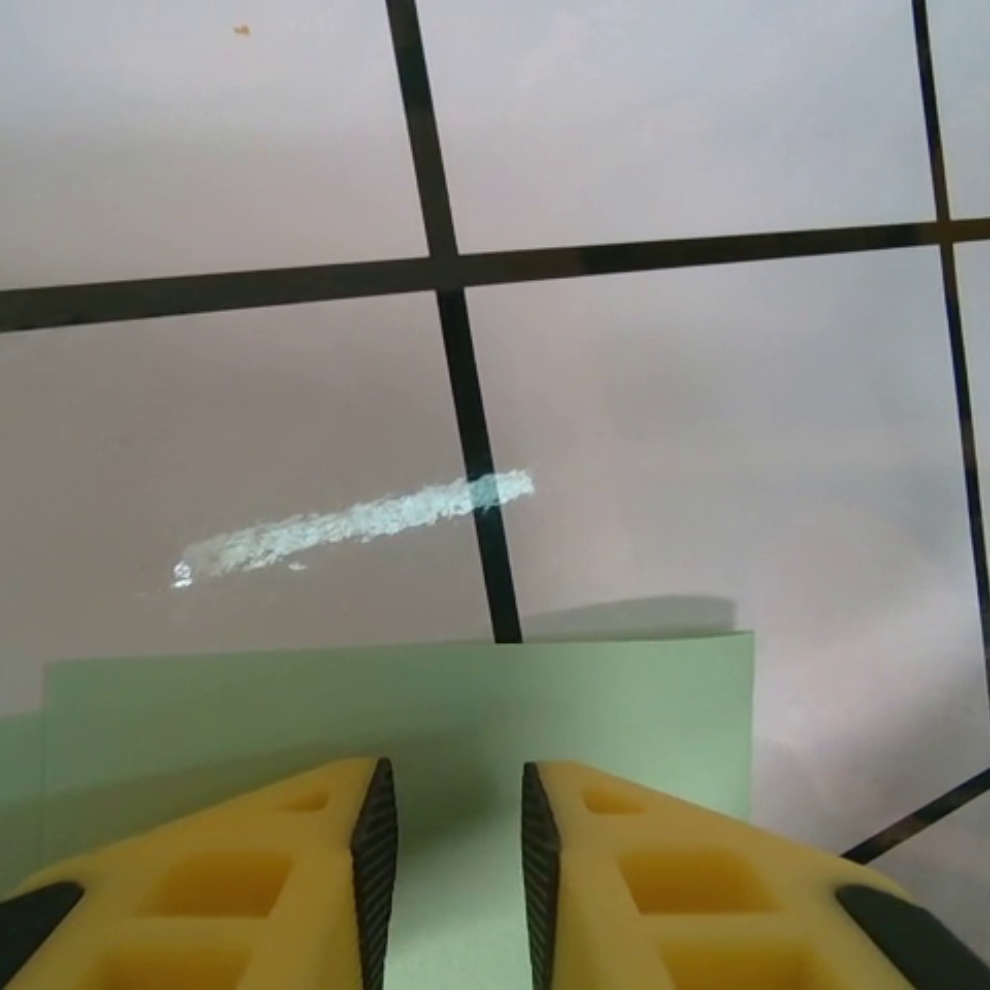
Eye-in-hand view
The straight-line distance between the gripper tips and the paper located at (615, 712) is 27 millimetres.
